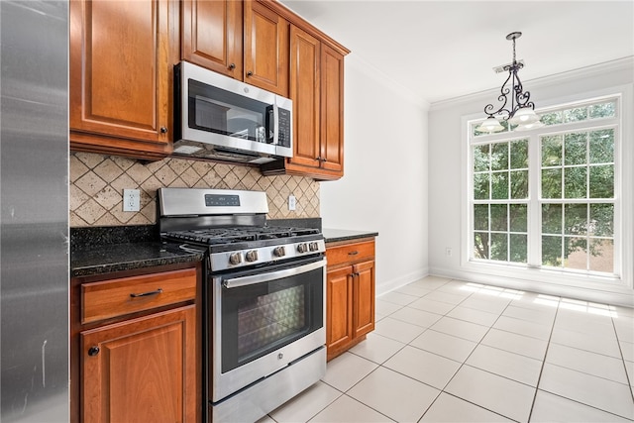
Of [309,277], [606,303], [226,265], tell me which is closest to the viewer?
[226,265]

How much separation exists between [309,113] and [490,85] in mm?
3138

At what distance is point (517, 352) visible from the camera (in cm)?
234

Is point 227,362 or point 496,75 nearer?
point 227,362

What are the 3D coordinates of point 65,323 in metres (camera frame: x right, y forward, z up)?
(-0.53, 0.63, -0.24)

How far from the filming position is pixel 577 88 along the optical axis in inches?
144

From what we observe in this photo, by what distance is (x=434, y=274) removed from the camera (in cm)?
486

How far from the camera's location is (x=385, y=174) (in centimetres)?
388

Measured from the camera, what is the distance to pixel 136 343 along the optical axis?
1.19 meters

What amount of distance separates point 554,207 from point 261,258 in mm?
4151

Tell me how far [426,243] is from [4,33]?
503cm

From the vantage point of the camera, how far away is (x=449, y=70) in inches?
143

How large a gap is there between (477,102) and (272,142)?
12.4 feet

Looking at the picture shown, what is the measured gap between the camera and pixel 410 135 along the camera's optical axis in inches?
176

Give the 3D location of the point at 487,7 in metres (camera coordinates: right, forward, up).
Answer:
(1.41, 2.46, 1.68)

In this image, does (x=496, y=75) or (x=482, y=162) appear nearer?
(x=496, y=75)

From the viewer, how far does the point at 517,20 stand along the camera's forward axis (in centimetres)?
262

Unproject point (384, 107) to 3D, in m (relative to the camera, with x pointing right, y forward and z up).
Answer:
(0.88, 3.87, 1.35)

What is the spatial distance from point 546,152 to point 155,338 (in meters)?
4.79

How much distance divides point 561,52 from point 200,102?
376 centimetres

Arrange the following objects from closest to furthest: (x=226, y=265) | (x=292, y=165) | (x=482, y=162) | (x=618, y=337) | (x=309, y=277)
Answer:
1. (x=226, y=265)
2. (x=309, y=277)
3. (x=292, y=165)
4. (x=618, y=337)
5. (x=482, y=162)

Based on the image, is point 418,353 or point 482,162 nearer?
point 418,353

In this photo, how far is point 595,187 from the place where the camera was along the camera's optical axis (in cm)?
363
